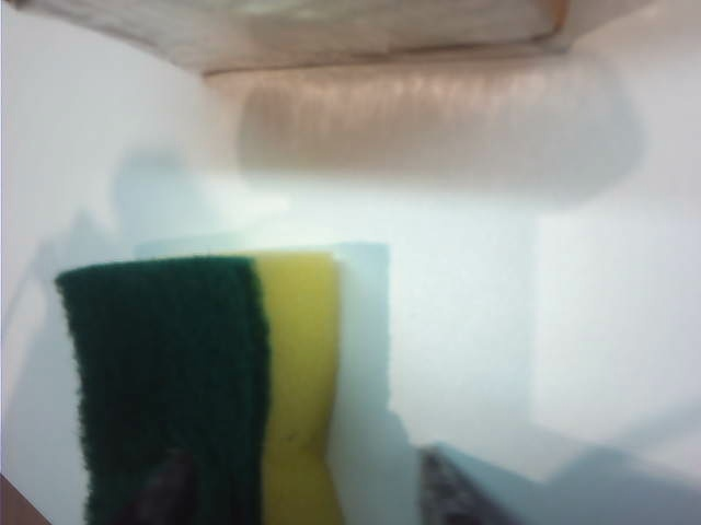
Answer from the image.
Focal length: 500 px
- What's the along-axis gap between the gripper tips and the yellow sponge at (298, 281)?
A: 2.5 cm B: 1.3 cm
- A
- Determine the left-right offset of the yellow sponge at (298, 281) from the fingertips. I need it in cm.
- 0.4 cm left
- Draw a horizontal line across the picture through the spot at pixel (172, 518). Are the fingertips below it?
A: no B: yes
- A
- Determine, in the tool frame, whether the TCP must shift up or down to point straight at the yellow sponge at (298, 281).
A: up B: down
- A
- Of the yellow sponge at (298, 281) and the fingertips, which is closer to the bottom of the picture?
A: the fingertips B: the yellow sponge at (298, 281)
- A
